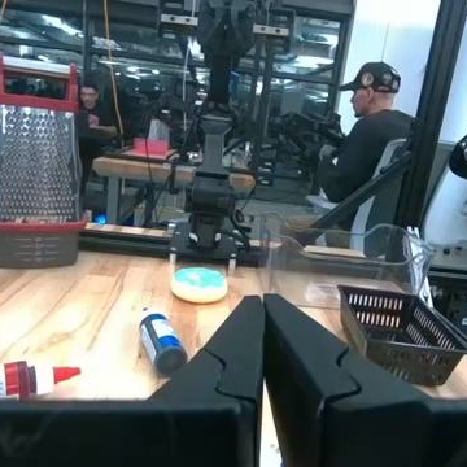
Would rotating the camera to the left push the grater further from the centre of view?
No

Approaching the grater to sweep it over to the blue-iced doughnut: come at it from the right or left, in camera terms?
Left

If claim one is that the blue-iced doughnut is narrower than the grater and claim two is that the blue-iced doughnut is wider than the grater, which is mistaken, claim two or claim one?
Claim two

